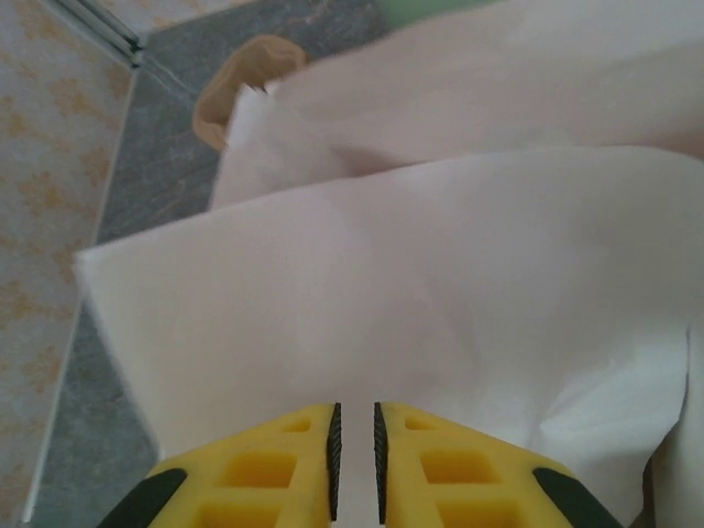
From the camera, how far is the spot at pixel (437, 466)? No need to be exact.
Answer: 7 centimetres.
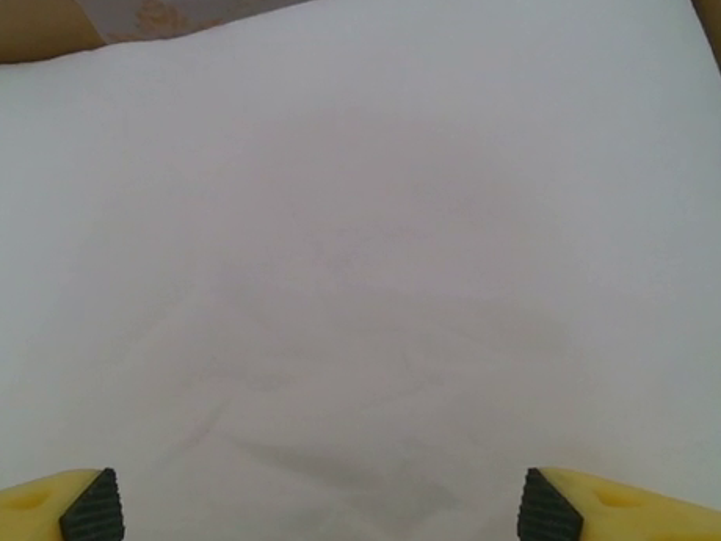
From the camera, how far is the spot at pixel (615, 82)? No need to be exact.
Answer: 13 centimetres.
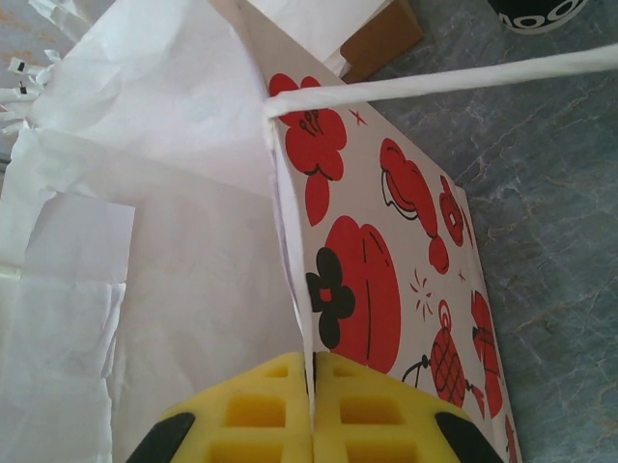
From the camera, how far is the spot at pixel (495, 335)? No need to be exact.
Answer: 27 centimetres.
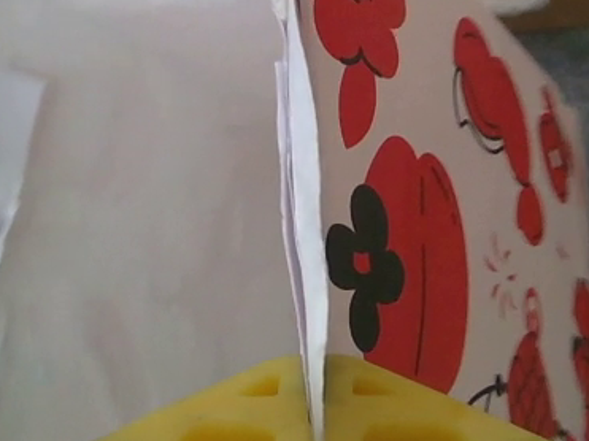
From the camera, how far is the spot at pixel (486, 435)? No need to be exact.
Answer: 7 centimetres.
